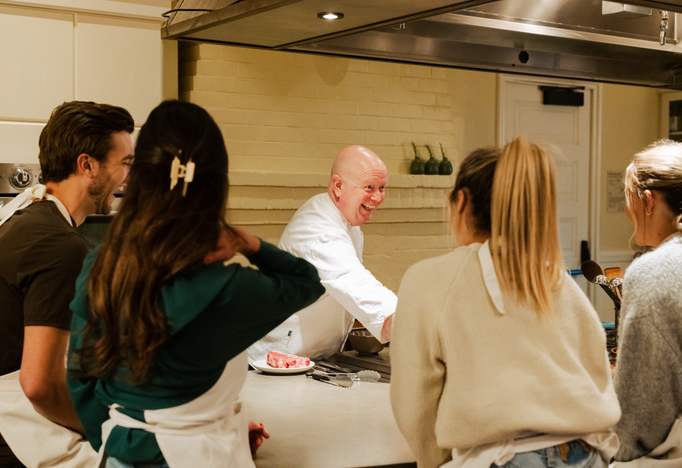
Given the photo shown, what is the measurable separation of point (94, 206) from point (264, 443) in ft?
2.40

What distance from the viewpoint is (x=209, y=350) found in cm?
114

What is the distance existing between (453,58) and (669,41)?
84cm

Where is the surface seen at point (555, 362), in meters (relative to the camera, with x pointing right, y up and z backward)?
(0.38, -0.23, -1.21)

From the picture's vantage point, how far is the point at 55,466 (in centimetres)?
150

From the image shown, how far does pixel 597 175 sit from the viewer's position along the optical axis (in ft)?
17.6

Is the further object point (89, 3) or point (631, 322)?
point (89, 3)

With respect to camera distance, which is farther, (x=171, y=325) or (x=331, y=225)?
(x=331, y=225)

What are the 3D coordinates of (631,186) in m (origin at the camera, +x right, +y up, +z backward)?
(0.73, 0.12, -1.70)

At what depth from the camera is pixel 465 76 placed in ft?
15.8

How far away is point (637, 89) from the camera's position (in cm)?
560

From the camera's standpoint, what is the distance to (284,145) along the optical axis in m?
4.17

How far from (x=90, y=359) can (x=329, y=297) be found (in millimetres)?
1496

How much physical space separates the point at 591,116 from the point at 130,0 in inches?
145

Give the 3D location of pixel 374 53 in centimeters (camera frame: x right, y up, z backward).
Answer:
(10, 56, -210)

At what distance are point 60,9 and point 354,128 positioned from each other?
6.32 ft

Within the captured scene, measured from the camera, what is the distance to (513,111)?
16.5 feet

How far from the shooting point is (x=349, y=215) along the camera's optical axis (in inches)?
113

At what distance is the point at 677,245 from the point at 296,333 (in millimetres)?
1363

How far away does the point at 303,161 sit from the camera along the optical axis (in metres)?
4.23

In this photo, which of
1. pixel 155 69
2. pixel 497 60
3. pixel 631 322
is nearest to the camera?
pixel 631 322

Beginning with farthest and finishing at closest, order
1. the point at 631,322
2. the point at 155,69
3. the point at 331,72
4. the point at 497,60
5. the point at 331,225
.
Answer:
1. the point at 331,72
2. the point at 155,69
3. the point at 331,225
4. the point at 497,60
5. the point at 631,322

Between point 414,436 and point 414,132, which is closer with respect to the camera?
point 414,436
